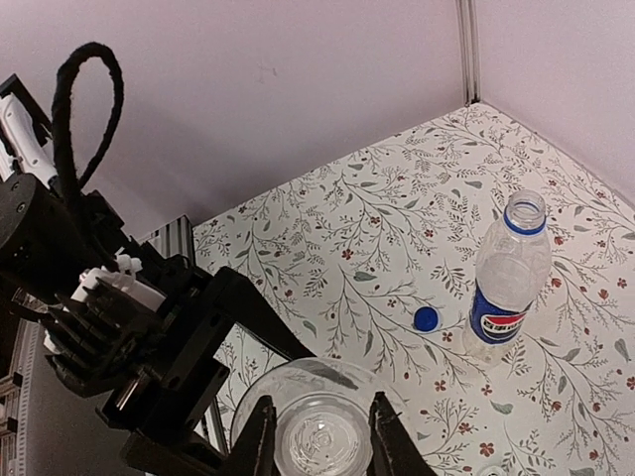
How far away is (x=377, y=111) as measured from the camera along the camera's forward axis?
69.3 centimetres

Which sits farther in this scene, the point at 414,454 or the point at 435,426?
the point at 435,426

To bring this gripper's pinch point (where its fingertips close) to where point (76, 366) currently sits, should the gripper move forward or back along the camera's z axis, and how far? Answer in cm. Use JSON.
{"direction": "back", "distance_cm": 1.9}

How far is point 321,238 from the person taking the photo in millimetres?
539

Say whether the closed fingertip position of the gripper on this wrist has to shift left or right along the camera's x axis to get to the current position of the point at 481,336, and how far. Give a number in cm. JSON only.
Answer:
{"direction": "right", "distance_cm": 15.9}

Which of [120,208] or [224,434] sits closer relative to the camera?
[224,434]

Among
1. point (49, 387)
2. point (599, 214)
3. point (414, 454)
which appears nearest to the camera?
point (414, 454)

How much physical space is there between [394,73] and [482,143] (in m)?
0.233

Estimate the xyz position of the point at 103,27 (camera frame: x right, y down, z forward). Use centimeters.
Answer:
(-35.0, -34.0, 40.0)

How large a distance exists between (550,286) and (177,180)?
0.671m

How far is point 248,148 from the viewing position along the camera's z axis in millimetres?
649

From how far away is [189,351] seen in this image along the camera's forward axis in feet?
0.491

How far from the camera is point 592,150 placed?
1.496ft

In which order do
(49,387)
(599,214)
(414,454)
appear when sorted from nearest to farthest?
(414,454), (599,214), (49,387)

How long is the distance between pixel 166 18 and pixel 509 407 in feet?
2.374

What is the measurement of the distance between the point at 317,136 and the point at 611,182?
1.919ft

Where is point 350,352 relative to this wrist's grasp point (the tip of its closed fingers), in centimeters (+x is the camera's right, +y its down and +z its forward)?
(3.8, 9.2, 30.8)

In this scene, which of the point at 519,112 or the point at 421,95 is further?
the point at 421,95

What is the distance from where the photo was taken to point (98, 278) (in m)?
0.092

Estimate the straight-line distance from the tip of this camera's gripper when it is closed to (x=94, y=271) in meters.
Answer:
0.089

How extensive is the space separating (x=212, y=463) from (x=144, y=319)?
11.1 cm

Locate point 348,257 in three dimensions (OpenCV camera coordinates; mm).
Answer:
(44, 31, 500)

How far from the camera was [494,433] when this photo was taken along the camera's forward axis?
28.5 cm

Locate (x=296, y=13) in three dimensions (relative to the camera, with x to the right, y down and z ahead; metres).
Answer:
(-0.040, -0.391, 0.505)

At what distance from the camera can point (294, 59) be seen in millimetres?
564

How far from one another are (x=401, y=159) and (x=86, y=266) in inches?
22.15

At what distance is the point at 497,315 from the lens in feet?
0.825
